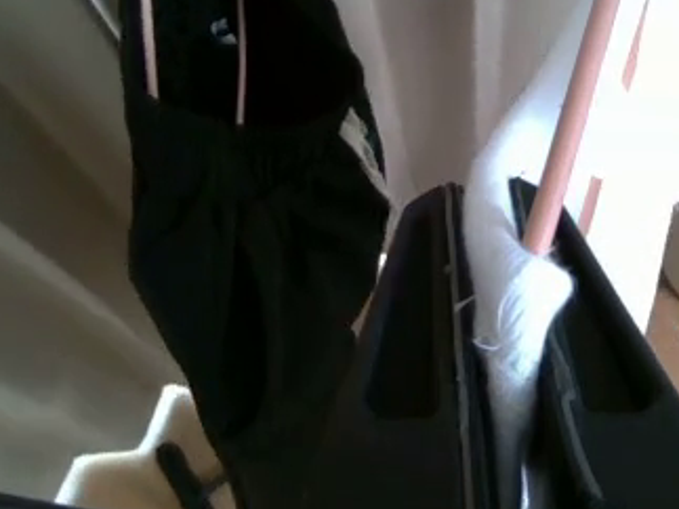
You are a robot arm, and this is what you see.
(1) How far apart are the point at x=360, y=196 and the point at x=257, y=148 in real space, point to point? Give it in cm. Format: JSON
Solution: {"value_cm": 13.8}
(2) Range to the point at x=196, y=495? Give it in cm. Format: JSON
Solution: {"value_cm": 127.1}
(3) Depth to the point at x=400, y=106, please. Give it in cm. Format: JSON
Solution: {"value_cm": 104.6}
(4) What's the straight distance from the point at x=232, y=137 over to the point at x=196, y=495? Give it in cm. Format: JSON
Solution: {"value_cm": 108.6}
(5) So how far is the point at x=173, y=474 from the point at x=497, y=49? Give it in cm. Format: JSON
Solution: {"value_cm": 93.7}
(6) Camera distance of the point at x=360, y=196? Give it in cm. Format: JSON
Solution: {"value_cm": 47.3}
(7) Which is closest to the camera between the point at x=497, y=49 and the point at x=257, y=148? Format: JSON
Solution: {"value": "point at x=257, y=148"}
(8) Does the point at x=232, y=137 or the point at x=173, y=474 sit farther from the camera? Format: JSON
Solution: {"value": "point at x=173, y=474"}
